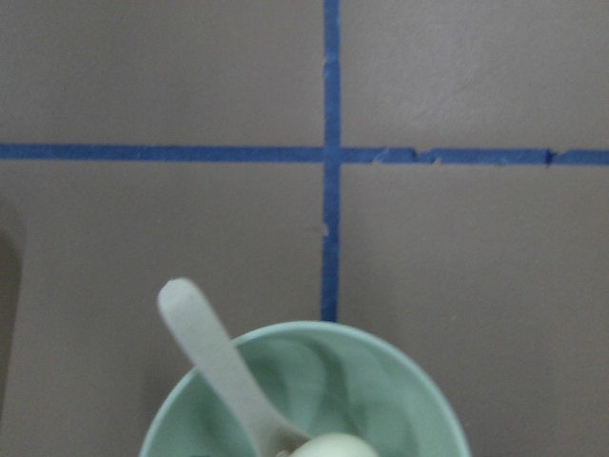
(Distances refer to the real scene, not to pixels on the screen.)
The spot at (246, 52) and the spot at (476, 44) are 0.14 metres apart.
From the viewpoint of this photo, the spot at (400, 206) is 0.25 metres away.
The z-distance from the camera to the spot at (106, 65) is 0.27 metres.
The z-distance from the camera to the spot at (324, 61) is 0.27 metres.
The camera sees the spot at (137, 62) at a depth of 0.27 metres.
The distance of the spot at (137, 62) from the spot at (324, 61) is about 0.11 metres.
